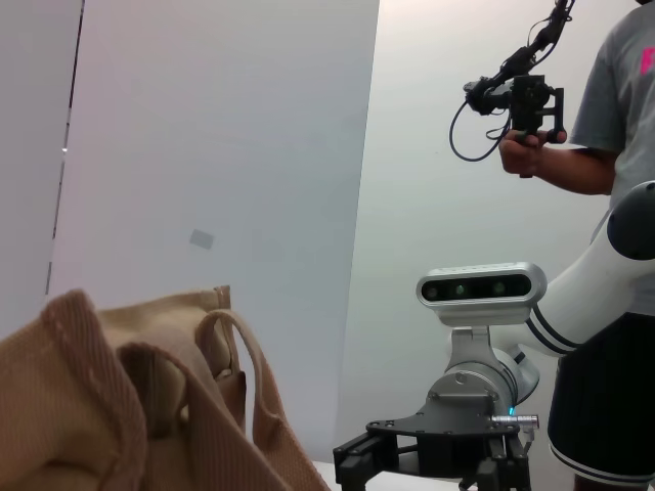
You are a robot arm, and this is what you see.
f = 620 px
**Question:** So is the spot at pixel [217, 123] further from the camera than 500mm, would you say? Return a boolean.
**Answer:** True

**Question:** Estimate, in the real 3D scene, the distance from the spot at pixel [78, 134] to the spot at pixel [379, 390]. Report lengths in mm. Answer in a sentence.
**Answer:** The straight-line distance between the spot at pixel [78, 134] and the spot at pixel [379, 390] is 1150mm.

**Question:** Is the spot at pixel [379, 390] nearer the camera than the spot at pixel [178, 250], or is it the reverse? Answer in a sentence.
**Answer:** Of the spot at pixel [379, 390] and the spot at pixel [178, 250], the camera is closer to the spot at pixel [178, 250].

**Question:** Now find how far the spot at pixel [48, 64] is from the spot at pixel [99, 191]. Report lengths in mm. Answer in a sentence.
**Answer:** distance from the spot at pixel [99, 191] to the spot at pixel [48, 64] is roughly 179mm

